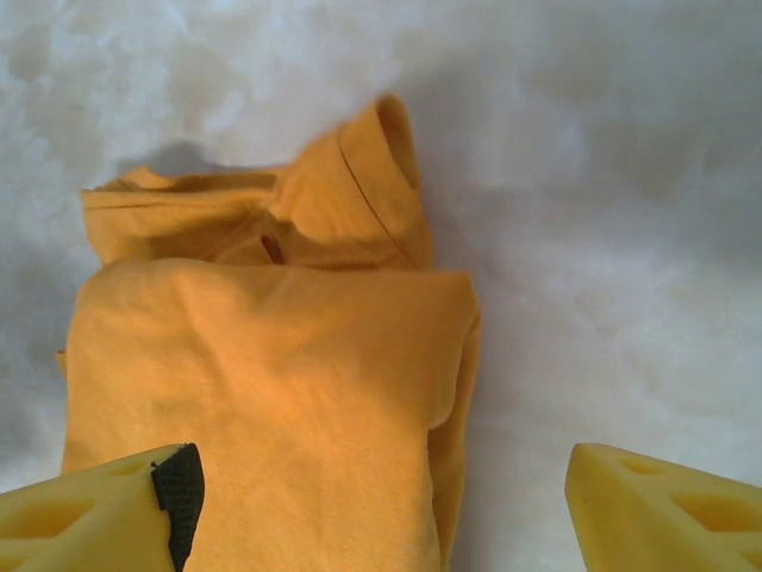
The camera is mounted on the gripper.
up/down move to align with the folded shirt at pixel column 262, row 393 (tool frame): 0.8 in down
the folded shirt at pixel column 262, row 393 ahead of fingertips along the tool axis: 2.0 in
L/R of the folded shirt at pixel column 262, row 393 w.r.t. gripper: left
